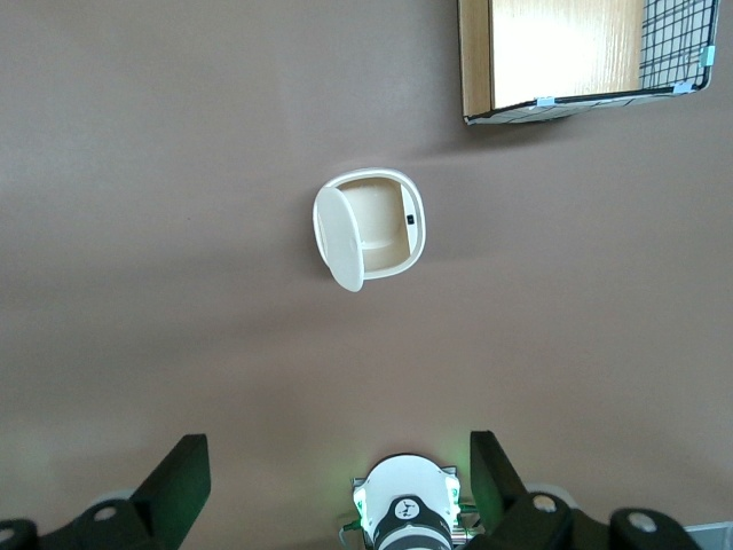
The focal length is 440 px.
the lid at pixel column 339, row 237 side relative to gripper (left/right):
left
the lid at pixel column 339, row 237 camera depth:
52.5 cm
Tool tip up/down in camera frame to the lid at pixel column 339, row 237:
up
